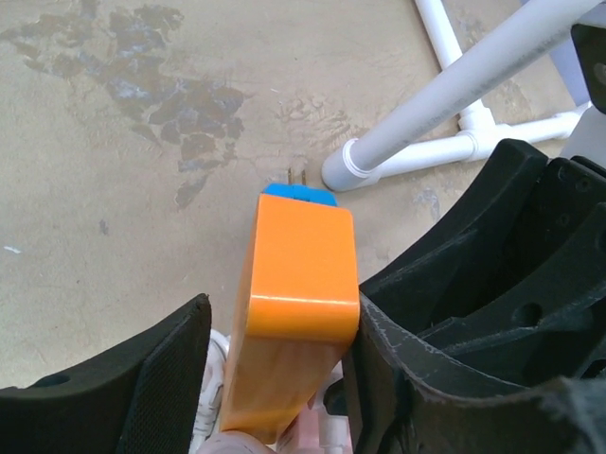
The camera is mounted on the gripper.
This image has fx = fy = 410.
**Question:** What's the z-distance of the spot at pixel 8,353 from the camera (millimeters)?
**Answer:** 234 mm

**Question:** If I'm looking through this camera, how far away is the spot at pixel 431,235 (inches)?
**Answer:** 7 in

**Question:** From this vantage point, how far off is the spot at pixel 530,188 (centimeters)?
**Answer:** 17 cm

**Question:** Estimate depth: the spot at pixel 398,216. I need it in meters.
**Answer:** 0.39 m

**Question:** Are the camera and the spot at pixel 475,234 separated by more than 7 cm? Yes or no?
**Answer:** yes

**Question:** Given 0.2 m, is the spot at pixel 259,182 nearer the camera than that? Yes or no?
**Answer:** no

